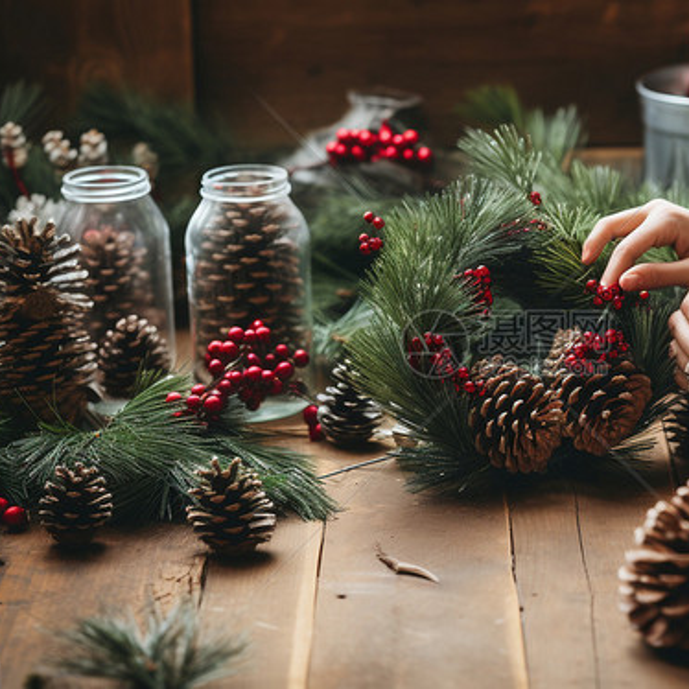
> Pixel (x=35, y=314): less than 200 cm from camera? Yes or no?
yes
> How far off is the red berry cluster at (x=242, y=373) from whoever took this picture? (Unit: cm)
120
> In this picture, how far from the camera is the glass jar at (x=249, y=268)? (Unit: cm)
129
> depth of pixel (x=489, y=411)
(Unit: cm)
114
> Report the depth value at pixel (x=367, y=520). (Unit: cm)
114
> Give the 3D distance separating the glass jar at (x=249, y=268) and pixel (x=597, y=356). (Unit: cm)
28
